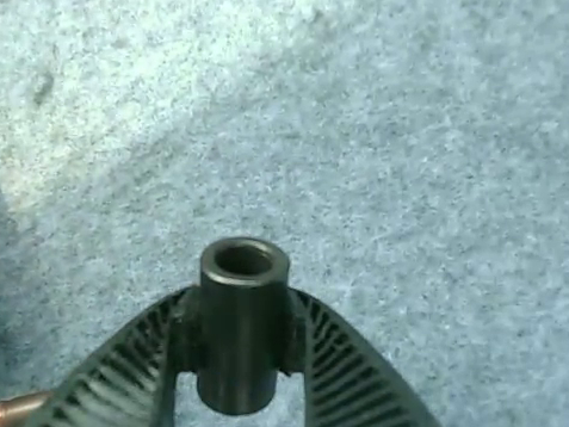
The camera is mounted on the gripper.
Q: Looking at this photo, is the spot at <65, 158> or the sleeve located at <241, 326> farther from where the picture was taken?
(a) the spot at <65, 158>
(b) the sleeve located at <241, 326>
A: a
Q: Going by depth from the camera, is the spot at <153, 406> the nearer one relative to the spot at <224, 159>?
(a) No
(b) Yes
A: b
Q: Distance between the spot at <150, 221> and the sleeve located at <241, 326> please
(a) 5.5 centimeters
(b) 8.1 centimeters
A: b
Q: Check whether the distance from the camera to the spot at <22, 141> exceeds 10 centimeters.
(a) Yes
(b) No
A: a
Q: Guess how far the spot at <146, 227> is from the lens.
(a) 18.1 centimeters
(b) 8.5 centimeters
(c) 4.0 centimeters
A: a
